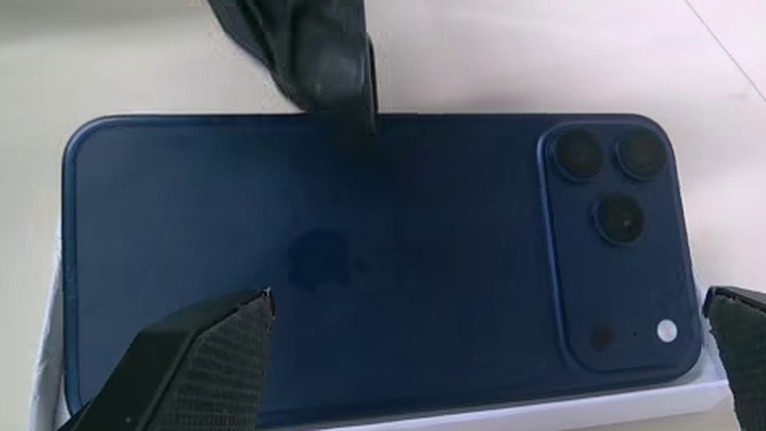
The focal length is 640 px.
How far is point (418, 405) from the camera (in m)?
0.147
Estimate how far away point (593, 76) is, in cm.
26.3
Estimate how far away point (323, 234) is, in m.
0.148
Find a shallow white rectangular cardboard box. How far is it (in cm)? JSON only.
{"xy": [441, 428], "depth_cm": 15.2}
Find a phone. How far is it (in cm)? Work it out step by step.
Position in the image: (553, 245)
Edge pixels: (63, 273), (690, 273)
Size in the image = 690 - 63 = 627 px
Actual size ≈ 15.2 cm
Depth = focal length * actual size / size in the image = 640 * 15.2 / 627 = 15.5 cm
